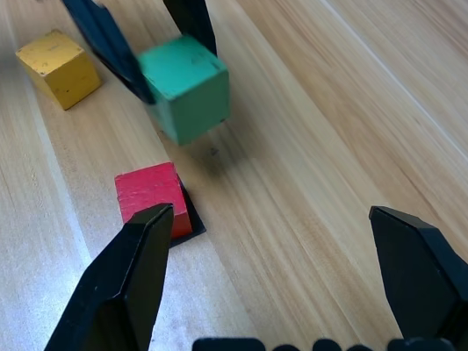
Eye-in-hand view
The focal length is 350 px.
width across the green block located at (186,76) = 4.1 centimeters
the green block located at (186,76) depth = 18.3 centimeters
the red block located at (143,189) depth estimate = 21.8 centimeters
